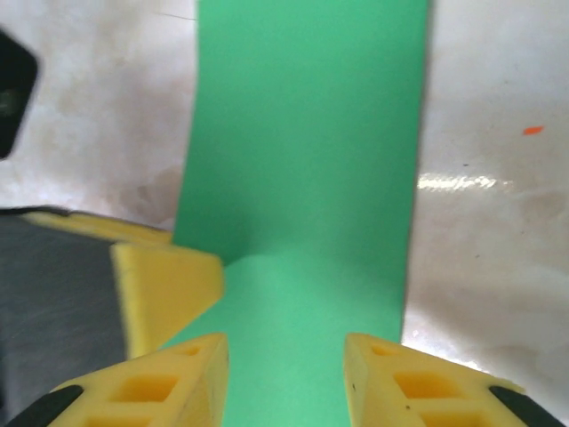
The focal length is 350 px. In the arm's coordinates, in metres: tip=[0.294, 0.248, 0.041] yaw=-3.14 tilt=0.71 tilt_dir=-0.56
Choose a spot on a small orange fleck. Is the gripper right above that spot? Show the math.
Small orange fleck: at (532, 131)
Where the gripper would land: (343, 312)
Gap right in the picture ~ 0.050 m
Gap up in the picture ~ 0.056 m
Picture right, in the arm's axes = (cos(yaw), sin(yaw)) = (cos(-3.14), sin(-3.14)) = (-1.000, -0.002)
Picture up, in the arm's axes = (-sin(yaw), cos(yaw)) = (0.002, -1.000)
Move = gap right * picture right + gap up * picture up = 0.050 * (-1.000, -0.002) + 0.056 * (0.002, -1.000) = (-0.050, -0.056) m
Target = tip + move = (0.294, 0.248) + (-0.050, -0.056) = (0.244, 0.192) m
Distance to move = sqrt((-0.050)**2 + (-0.056)**2) = 0.075 m
Lined up (within 0.02 m)? 0.075 >= 0.02, so no
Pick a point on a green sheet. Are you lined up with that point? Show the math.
Green sheet: at (299, 181)
Where the gripper would land: (343, 312)
Gap right in the picture ~ -0.018 m
Gap up in the picture ~ 0.044 m
Picture right, in the arm's axes = (cos(yaw), sin(yaw)) = (cos(-3.14), sin(-3.14)) = (-1.000, -0.002)
Picture up, in the arm's axes = (-sin(yaw), cos(yaw)) = (0.002, -1.000)
Move = gap right * picture right + gap up * picture up = -0.018 * (-1.000, -0.002) + 0.044 * (0.002, -1.000) = (0.018, -0.044) m
Target = tip + move = (0.294, 0.248) + (0.018, -0.044) = (0.312, 0.204) m
Distance to move = sqrt(0.018**2 + (-0.044)**2) = 0.048 m
Lined up (within 0.02 m)? 0.048 >= 0.02, so no
